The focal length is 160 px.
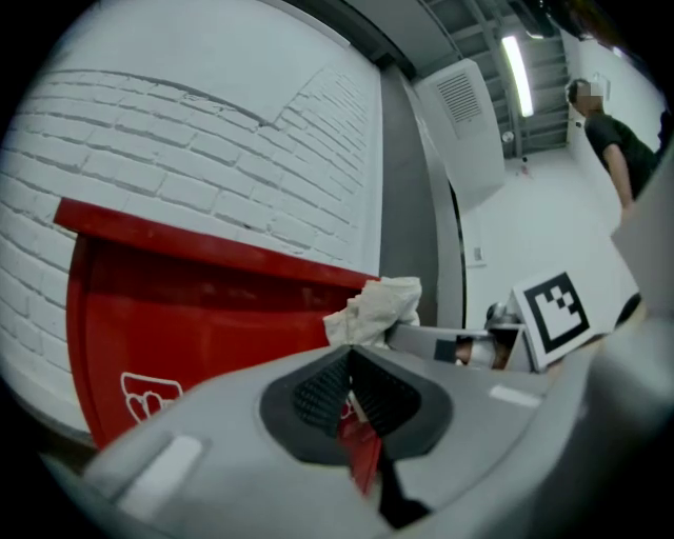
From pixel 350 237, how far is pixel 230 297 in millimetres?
440

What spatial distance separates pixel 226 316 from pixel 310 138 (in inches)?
22.31

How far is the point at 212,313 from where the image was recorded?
85 mm

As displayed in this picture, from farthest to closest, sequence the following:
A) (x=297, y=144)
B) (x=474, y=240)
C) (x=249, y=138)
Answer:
(x=474, y=240) > (x=297, y=144) > (x=249, y=138)

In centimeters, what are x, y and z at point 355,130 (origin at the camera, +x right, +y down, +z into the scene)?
(6.2, -62.9, 59.1)

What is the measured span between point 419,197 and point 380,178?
22.4cm

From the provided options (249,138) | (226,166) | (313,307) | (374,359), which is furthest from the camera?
(249,138)

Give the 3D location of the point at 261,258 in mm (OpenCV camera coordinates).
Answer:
(-53, -6, 98)

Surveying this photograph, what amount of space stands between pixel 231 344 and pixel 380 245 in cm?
51.6

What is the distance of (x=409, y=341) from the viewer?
0.14 m

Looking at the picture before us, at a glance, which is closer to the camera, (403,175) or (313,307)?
(313,307)

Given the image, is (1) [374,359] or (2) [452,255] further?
(2) [452,255]

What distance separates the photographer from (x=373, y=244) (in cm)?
53.8

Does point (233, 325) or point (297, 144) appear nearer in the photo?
point (233, 325)

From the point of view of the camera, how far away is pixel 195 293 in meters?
0.08

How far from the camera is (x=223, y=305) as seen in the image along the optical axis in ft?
0.30

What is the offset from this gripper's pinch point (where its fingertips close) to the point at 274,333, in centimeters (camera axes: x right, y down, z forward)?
(-6.0, -0.3, 0.1)

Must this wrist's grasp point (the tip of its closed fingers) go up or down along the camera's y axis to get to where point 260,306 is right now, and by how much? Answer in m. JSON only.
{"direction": "up", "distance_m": 0.024}

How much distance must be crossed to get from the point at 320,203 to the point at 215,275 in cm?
39.9

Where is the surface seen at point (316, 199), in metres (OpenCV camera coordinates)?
(-0.073, -0.194, 0.431)

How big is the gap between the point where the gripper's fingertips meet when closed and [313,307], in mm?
45

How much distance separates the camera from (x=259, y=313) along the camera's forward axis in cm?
10.6

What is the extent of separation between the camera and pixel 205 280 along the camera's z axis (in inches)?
3.34

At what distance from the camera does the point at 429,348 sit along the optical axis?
0.393 feet

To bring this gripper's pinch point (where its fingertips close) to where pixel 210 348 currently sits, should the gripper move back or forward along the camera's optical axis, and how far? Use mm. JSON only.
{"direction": "back", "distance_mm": 30}

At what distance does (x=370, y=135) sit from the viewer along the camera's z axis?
2.180 feet

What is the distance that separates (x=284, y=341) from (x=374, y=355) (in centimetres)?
6.9
